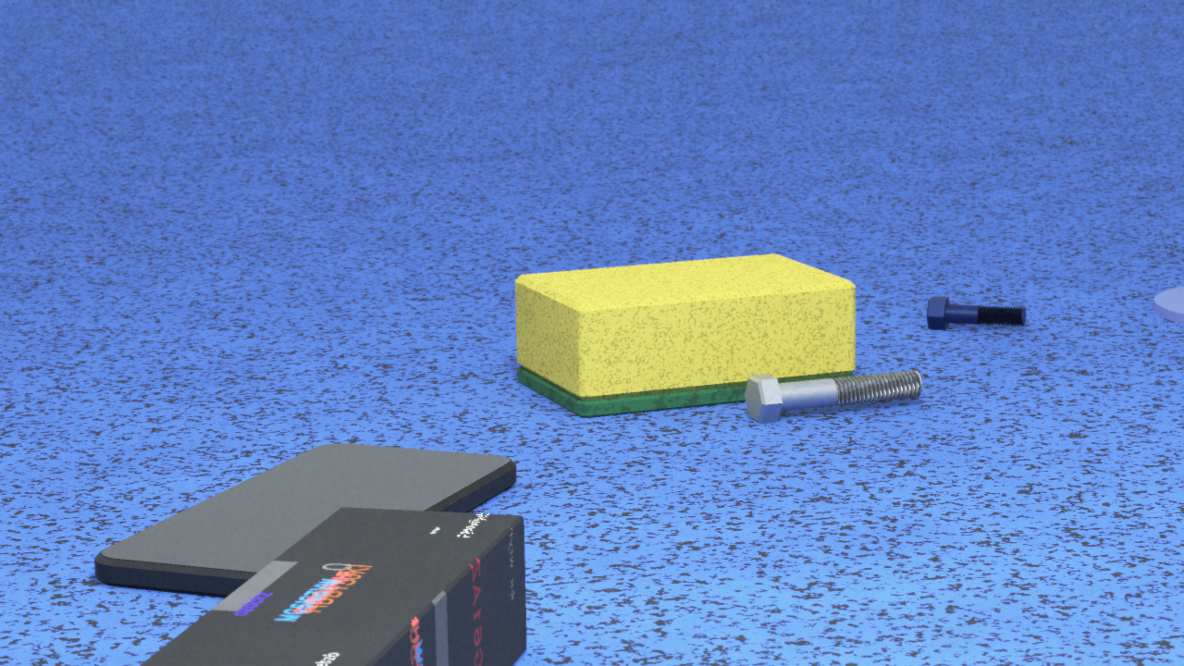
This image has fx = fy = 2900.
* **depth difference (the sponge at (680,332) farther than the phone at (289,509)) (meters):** 0.156
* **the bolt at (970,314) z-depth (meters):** 1.160
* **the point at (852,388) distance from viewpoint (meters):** 1.017
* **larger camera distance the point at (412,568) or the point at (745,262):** point at (745,262)
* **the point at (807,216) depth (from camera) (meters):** 1.458
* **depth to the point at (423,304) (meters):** 1.239
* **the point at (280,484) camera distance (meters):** 0.900
